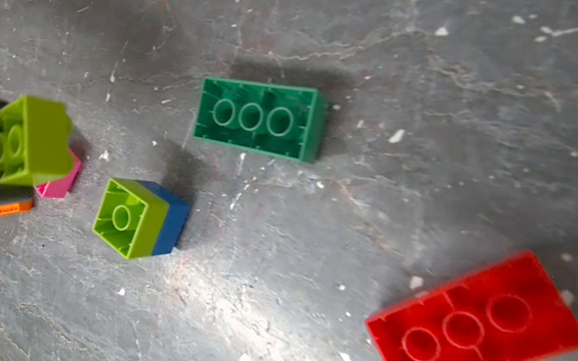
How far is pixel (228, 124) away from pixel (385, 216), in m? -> 0.089
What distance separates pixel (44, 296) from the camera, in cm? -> 29.4
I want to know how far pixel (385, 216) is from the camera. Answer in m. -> 0.206
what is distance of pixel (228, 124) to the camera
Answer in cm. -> 21.6
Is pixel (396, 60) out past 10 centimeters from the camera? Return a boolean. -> true
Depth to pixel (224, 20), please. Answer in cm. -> 24.5
